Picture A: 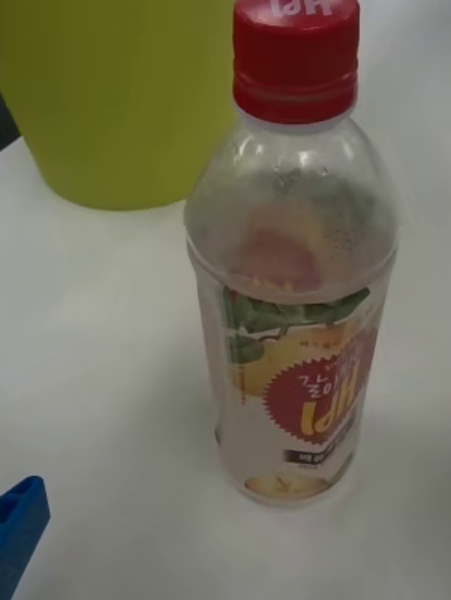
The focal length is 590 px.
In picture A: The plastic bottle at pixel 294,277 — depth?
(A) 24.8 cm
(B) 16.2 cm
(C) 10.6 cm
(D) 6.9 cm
B
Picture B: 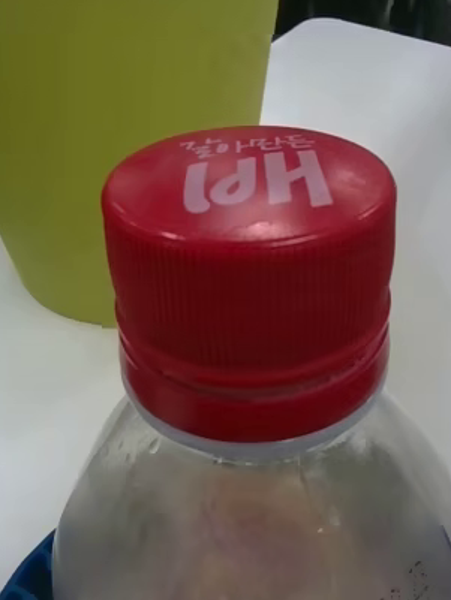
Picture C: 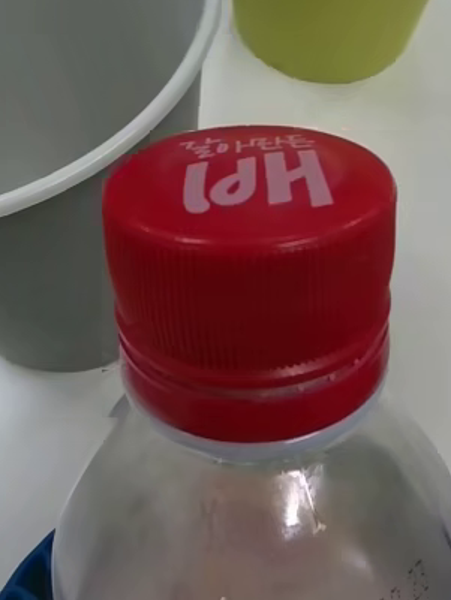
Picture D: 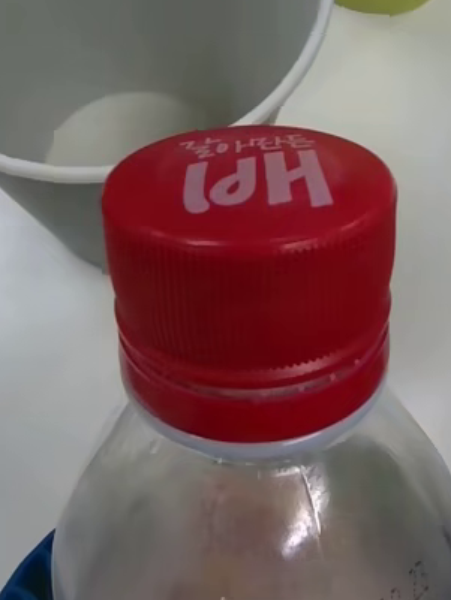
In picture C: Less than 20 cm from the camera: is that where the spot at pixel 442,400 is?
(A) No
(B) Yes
A
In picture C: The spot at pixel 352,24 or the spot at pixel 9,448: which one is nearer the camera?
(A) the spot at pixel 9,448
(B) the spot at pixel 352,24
A
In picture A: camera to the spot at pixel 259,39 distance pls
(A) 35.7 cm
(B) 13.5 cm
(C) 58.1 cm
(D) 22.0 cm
B
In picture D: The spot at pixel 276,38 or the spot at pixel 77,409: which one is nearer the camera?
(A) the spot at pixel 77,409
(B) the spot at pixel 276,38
B
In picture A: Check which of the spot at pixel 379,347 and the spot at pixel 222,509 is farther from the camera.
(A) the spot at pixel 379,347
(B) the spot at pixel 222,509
A
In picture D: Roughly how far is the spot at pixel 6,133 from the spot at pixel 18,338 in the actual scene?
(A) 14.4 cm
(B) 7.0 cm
A
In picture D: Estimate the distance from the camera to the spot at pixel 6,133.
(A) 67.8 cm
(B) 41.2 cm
B
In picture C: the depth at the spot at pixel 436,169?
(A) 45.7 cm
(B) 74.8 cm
A
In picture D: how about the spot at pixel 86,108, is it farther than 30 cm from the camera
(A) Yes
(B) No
A
